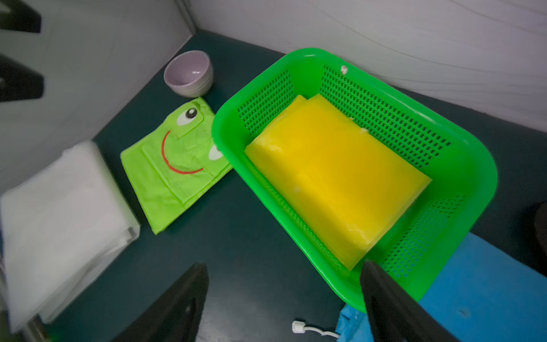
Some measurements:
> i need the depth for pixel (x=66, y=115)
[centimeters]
46 cm
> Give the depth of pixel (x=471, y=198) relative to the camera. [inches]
9 in
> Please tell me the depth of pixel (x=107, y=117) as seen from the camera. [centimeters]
53 cm
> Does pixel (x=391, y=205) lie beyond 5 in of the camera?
Yes
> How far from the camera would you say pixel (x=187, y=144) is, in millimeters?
444 mm
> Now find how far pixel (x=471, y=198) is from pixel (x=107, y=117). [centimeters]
79 cm
